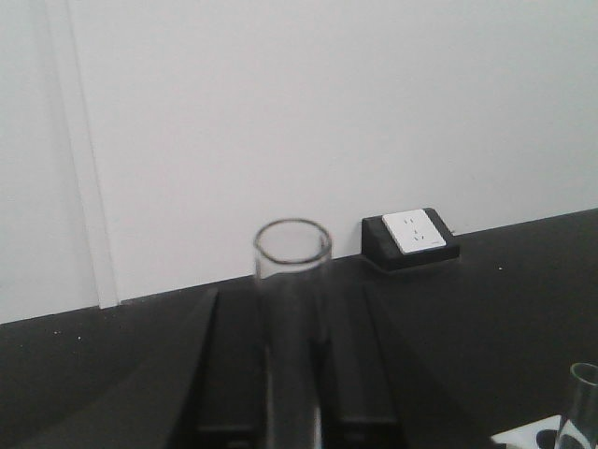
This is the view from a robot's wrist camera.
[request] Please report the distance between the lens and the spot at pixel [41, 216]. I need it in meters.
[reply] 0.635
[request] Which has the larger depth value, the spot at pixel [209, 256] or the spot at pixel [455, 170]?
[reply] spot at pixel [455, 170]
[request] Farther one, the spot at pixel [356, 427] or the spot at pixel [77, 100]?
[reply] spot at pixel [77, 100]
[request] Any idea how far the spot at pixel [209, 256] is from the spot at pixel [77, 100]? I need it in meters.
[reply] 0.298
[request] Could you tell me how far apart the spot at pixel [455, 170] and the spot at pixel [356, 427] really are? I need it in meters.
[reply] 0.860
